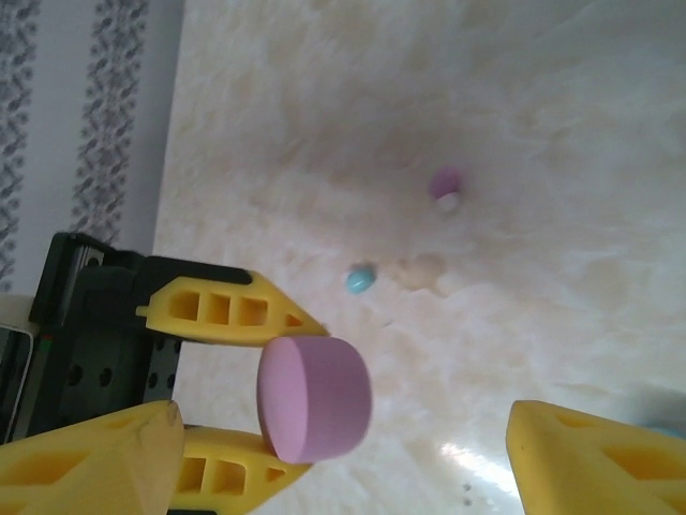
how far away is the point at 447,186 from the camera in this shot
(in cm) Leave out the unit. 25.8
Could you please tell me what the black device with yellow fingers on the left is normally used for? Gripping and picking up objects
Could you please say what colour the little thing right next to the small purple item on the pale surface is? White
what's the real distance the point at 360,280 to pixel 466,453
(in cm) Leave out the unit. 13.0
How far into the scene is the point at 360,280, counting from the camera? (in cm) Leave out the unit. 30.5
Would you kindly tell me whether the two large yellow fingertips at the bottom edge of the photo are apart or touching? The two large yellow fingertips are apart, with a wide gap between them.
